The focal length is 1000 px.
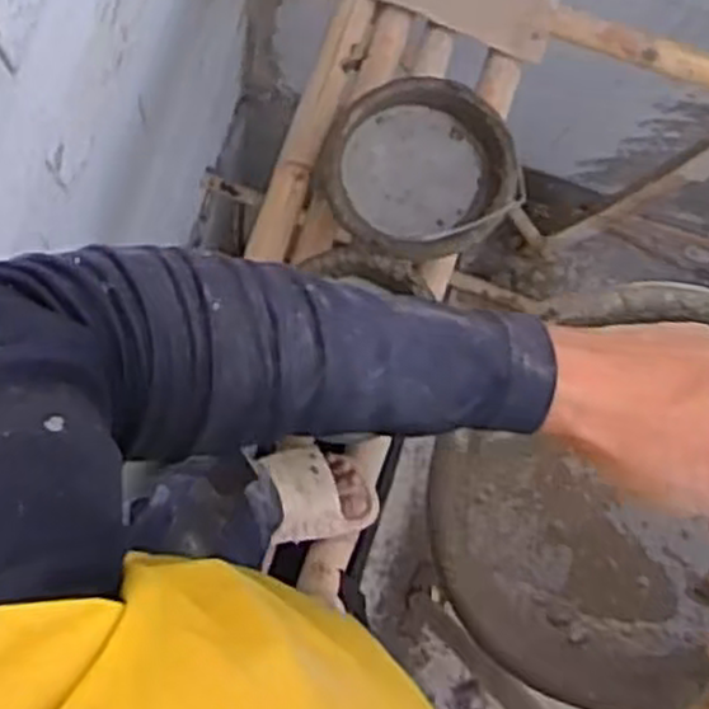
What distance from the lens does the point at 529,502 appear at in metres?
0.638

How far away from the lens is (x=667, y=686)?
0.585m

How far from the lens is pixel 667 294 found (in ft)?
2.047

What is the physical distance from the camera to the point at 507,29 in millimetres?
1536

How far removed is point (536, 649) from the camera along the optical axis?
60.5cm

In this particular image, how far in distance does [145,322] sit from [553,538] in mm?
361

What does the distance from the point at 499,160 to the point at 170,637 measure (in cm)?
118.5

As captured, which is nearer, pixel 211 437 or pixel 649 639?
pixel 211 437

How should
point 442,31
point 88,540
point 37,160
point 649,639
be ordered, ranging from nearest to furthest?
point 88,540, point 649,639, point 37,160, point 442,31

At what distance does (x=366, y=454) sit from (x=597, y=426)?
3.561 feet

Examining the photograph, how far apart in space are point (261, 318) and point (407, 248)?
1.019m

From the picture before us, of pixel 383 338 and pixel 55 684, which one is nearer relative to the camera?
pixel 55 684

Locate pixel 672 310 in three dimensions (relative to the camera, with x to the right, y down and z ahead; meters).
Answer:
(0.197, -0.027, 0.627)

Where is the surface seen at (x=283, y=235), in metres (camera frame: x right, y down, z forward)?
(-0.107, -0.180, 1.507)

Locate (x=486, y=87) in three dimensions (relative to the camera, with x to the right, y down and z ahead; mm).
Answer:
(208, -425, 1586)

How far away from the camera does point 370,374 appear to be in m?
0.383

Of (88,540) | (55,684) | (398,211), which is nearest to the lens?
(55,684)

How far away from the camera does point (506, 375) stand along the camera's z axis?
1.271 ft

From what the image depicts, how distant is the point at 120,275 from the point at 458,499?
32.1cm

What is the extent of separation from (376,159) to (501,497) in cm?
85.3

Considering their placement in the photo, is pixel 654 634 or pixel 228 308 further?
pixel 654 634

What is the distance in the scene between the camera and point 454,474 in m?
0.617

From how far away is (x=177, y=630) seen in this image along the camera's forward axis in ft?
0.844
